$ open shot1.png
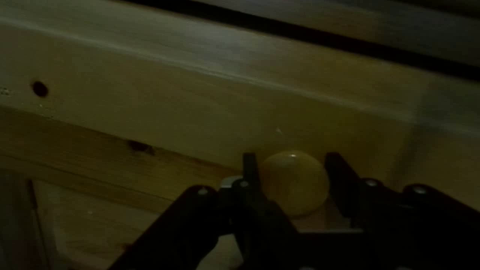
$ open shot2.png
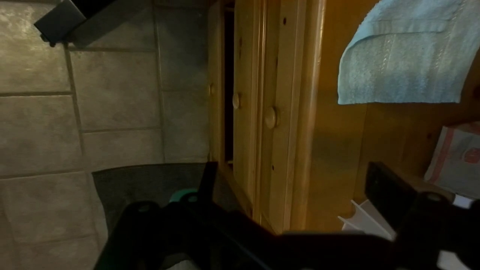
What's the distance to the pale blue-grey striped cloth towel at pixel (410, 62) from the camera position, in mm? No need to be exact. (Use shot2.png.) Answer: 372
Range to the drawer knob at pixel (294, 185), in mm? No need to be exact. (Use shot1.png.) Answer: 166
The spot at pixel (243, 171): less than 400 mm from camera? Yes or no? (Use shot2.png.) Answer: no
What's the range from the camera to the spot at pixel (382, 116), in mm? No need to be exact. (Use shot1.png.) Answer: 154
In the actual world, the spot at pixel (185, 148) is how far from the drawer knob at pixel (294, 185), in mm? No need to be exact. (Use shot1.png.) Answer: 74
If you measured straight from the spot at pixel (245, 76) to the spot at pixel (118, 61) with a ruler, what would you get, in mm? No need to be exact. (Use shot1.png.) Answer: 78
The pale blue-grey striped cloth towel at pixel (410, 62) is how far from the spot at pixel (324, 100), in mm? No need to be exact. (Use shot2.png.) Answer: 136
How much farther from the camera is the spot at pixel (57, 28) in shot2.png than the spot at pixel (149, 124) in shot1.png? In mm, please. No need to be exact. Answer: 696
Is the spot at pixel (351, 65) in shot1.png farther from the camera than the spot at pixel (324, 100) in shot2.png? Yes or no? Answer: no
